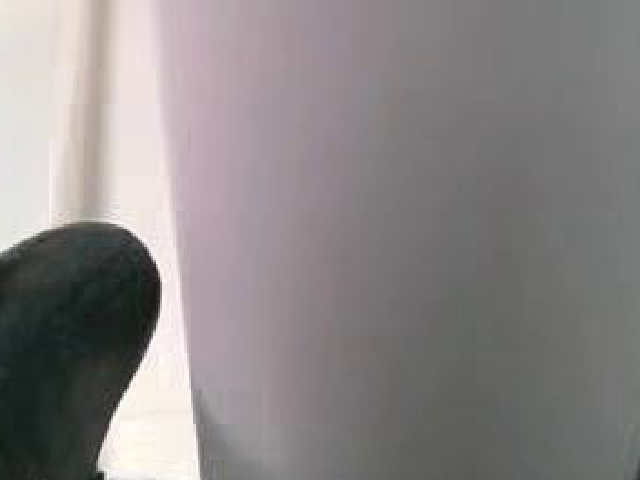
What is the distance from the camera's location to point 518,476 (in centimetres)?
7.1

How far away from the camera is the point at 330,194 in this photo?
0.059 m

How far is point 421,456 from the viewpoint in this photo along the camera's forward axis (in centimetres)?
6.9

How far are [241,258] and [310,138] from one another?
0.039ft

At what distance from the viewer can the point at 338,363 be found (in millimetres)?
66

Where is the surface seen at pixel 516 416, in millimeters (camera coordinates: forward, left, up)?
(67, -14, -13)

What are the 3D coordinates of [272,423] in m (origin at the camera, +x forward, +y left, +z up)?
(0.071, 0.004, -0.014)

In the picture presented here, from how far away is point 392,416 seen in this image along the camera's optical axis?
6.7 centimetres

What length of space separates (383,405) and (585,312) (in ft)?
0.053

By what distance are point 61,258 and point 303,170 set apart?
3.6 centimetres

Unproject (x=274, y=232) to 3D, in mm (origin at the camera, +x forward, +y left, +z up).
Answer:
(62, 3, 1)

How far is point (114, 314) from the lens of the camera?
87 mm

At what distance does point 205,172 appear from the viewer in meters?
0.063

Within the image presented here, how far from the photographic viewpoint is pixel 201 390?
0.076 m

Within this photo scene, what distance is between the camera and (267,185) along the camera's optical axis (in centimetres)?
6.1
